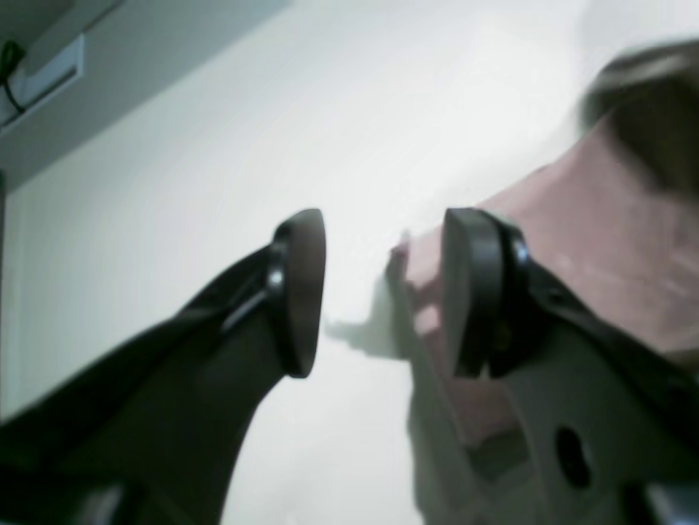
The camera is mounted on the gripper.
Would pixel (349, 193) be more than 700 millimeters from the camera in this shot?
no

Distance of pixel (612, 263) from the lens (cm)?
It's about 20.6 centimeters away.

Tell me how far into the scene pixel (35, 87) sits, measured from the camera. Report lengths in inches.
Roughly 24.3 inches.

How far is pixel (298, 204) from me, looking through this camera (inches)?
About 13.3 inches from the camera.

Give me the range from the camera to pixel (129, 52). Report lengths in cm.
About 51.5 centimeters.

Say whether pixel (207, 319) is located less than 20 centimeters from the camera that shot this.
yes

